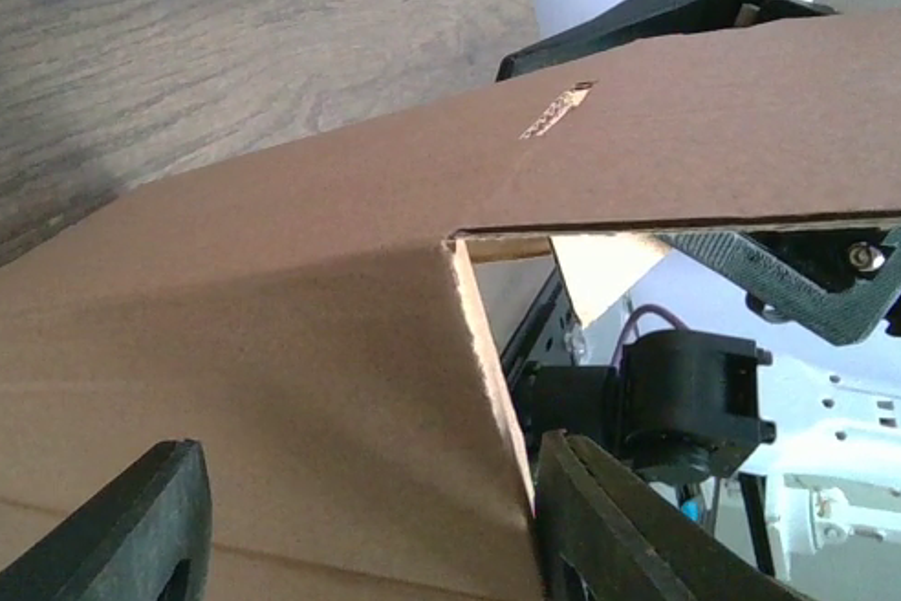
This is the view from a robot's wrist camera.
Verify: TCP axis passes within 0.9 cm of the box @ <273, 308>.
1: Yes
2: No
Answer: 2
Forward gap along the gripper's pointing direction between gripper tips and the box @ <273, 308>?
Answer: 1.6 cm.
